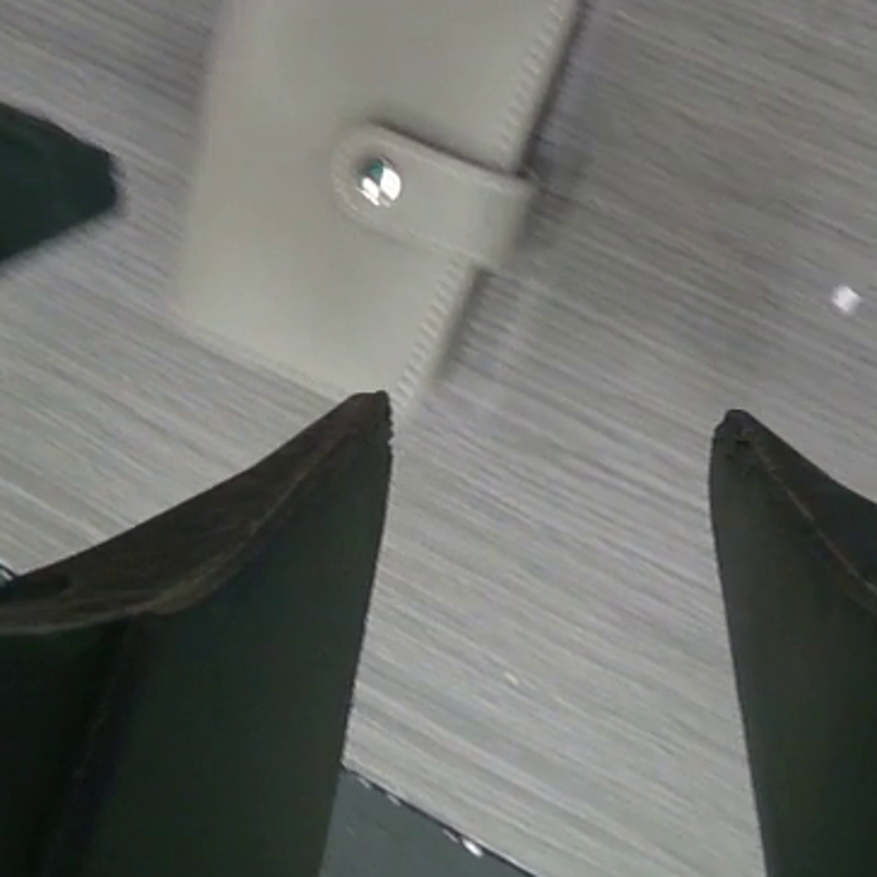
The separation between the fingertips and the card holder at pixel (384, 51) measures 4.1 inches.
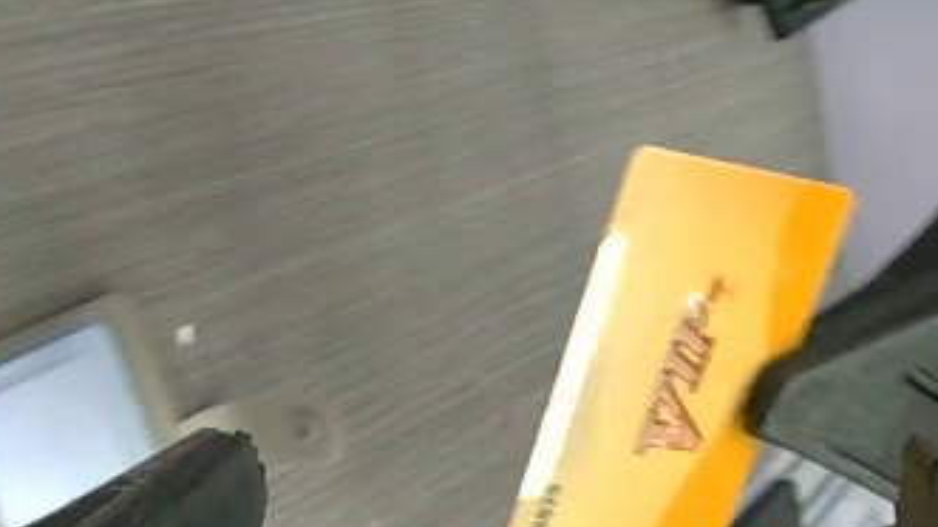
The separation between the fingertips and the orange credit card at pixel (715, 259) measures 1.8 inches.
